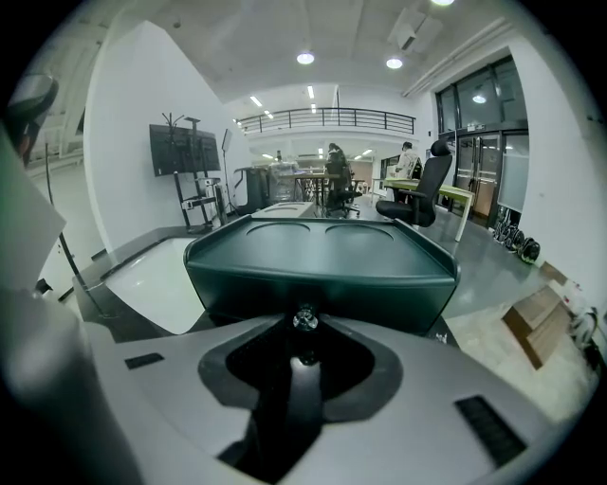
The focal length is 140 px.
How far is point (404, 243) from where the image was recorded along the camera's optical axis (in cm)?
13.7

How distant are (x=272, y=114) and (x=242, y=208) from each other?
4249 mm

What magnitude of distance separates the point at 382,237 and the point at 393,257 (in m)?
0.04

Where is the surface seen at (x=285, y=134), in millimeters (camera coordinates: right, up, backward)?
(-591, 3932, -4317)

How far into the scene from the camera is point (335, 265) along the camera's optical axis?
0.11 meters

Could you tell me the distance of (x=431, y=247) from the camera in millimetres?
110

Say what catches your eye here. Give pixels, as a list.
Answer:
- small clear knob [303,320]

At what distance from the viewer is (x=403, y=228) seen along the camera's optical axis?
0.529ft

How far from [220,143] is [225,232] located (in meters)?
3.02

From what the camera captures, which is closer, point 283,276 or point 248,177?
point 283,276

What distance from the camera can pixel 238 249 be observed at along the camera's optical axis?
135 mm

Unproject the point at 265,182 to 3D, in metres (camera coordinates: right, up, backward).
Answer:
(-0.797, 1.348, -2.842)

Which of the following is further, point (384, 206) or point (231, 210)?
point (231, 210)

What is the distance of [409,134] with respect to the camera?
11.835ft

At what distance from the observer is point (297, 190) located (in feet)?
8.76

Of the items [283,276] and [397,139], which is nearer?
[283,276]

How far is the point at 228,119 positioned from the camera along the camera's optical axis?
7.364ft

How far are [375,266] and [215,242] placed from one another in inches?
6.46
